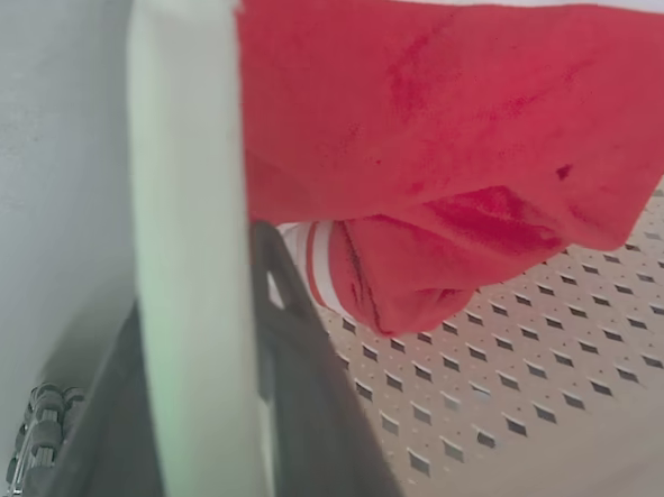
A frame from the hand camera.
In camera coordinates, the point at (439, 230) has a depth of 0.23 meters.
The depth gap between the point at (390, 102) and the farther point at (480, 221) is 0.04 meters.
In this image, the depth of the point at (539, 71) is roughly 0.20 meters.
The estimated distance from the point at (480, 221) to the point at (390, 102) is 0.07 meters.
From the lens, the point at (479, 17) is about 0.18 meters away.
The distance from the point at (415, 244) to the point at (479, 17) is 0.09 meters.
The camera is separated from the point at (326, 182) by 0.20 meters.
